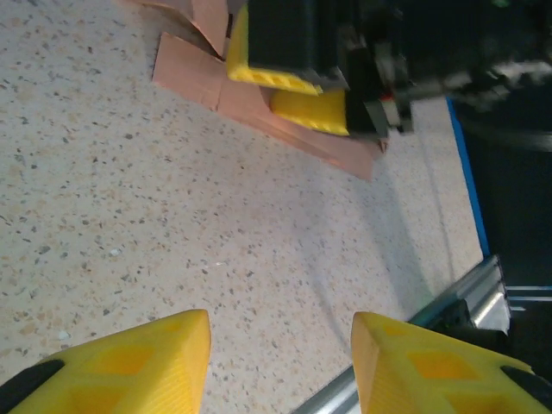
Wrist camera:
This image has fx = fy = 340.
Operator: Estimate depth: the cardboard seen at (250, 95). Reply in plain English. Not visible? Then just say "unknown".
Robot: 0.249 meters, roughly.
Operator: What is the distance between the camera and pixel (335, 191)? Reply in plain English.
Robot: Around 0.302 meters.
